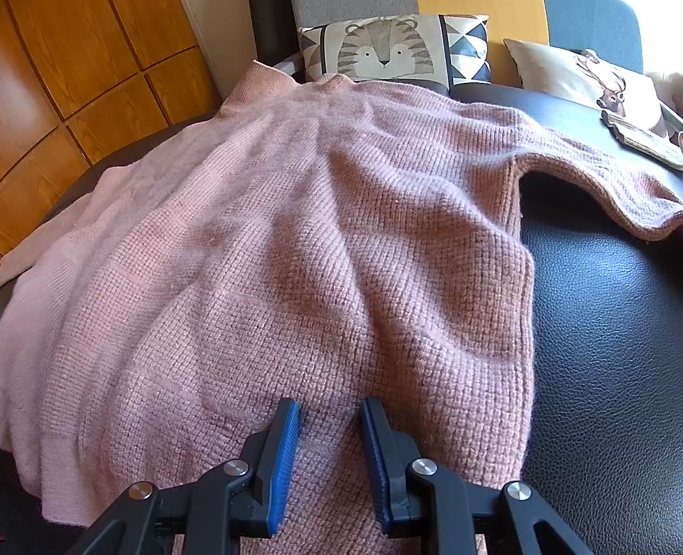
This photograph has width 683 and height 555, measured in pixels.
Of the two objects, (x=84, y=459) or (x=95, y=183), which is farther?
(x=95, y=183)

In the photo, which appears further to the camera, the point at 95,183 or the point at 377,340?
the point at 95,183

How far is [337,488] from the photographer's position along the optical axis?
9.1cm

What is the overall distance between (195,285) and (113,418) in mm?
82

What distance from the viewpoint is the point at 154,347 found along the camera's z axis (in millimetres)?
133

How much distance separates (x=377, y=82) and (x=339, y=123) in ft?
0.437

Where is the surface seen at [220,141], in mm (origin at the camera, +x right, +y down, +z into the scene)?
(-130, -155, 316)

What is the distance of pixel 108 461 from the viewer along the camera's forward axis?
99 mm

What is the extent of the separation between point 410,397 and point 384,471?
3.8 centimetres

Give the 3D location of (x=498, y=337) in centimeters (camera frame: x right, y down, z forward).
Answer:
(6.2, 2.2, 11.3)

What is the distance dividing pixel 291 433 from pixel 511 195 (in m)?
0.169

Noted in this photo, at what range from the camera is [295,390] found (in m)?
0.117

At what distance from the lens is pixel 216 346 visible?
13.4 centimetres

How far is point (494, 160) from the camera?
0.622 ft

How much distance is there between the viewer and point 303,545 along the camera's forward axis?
78mm

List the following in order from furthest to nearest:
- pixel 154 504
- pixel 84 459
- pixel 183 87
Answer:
pixel 183 87 → pixel 84 459 → pixel 154 504

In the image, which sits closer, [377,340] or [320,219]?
[377,340]

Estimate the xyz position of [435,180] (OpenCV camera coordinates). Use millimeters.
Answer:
(58, -61, 188)

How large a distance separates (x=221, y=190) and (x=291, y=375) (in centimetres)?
17.0

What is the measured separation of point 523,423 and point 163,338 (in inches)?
6.26

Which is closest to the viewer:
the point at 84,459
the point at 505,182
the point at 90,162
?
the point at 84,459

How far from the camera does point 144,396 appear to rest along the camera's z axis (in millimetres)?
117

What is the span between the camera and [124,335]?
0.147m
